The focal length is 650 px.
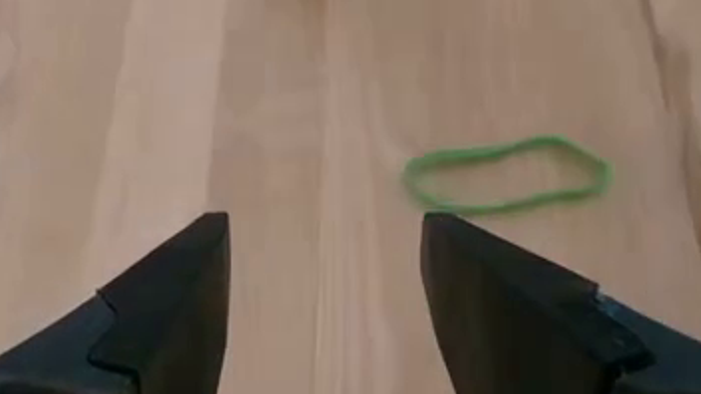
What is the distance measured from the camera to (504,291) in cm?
8.3

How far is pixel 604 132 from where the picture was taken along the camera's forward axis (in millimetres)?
271

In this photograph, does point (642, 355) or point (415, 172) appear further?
point (415, 172)

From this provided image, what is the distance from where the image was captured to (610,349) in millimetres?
67

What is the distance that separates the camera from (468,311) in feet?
0.312

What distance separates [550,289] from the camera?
0.081 m

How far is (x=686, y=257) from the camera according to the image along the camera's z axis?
0.827 ft

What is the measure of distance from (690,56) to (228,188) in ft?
0.659

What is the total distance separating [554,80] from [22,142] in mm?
232

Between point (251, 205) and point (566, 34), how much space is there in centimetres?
15.5

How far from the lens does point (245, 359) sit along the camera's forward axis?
0.780 feet

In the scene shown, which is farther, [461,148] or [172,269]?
[461,148]

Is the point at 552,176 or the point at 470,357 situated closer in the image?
the point at 470,357

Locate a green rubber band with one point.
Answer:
(506, 174)

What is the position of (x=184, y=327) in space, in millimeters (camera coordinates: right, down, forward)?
(-19, 14, 71)

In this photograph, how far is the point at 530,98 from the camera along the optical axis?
0.909 feet

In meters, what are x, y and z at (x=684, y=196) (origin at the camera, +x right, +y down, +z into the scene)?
(0.125, -0.001, 0.261)

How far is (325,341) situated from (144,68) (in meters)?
0.146
